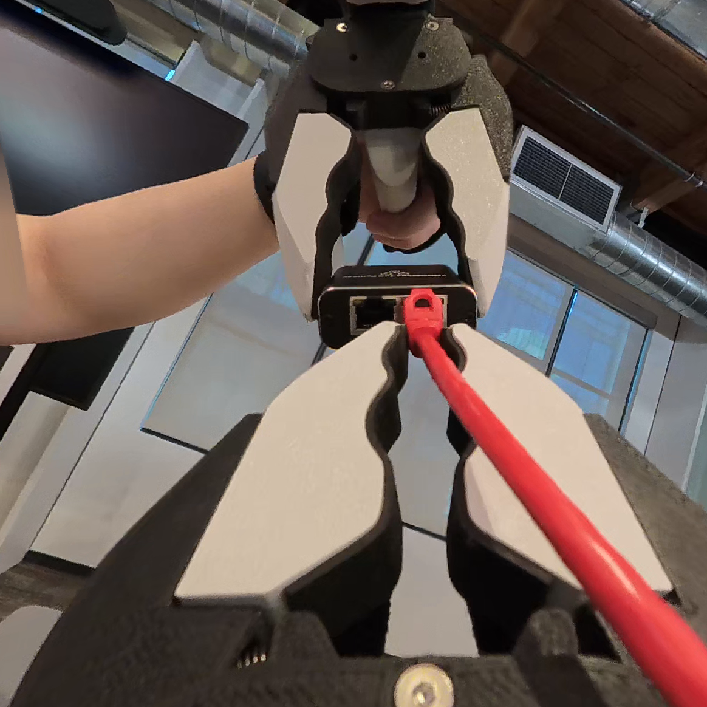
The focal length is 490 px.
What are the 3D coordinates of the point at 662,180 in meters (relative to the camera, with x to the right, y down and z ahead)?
(1.874, -1.044, 2.681)

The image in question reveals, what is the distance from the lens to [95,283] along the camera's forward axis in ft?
1.255

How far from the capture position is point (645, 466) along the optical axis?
75 millimetres

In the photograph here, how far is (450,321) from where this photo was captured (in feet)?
0.524

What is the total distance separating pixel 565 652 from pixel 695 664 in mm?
13

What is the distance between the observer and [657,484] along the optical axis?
7.2 cm

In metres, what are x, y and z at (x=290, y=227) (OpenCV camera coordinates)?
(-0.022, -0.048, 0.192)

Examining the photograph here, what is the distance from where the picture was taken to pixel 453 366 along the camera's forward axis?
0.347 feet

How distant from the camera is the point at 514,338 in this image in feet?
11.082

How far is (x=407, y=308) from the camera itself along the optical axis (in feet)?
0.464

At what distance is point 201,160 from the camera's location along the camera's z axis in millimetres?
1571

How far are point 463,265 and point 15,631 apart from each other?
28.21 inches

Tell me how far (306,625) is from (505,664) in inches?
0.95

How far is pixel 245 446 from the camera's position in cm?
9.2

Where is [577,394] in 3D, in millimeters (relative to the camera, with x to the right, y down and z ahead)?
(1691, 304, 3414)
